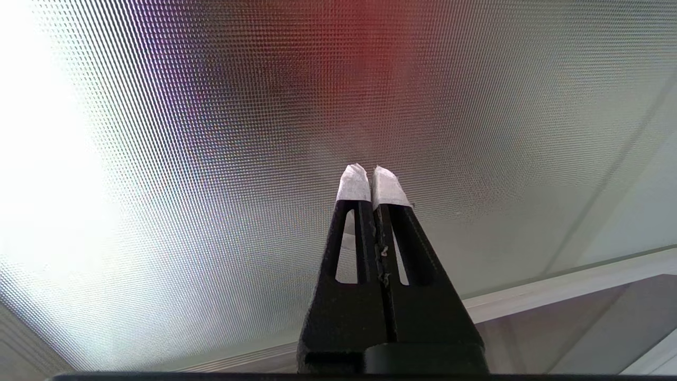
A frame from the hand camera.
Query: Pixel (672,99) is how far from the camera? (in inches)
Result: 9.1 in
Query: What is the distance between the camera and pixel (551,184)? (in inches)
Result: 9.9 in
Query: What distance separates pixel (554,188) from the camera? (in inches)
Result: 10.0 in
Query: i need the depth for pixel (543,190)
(in inches)
Result: 10.0 in
Query: Along the viewing direction, how far away is pixel (622,27)? (in inches)
Result: 8.0 in
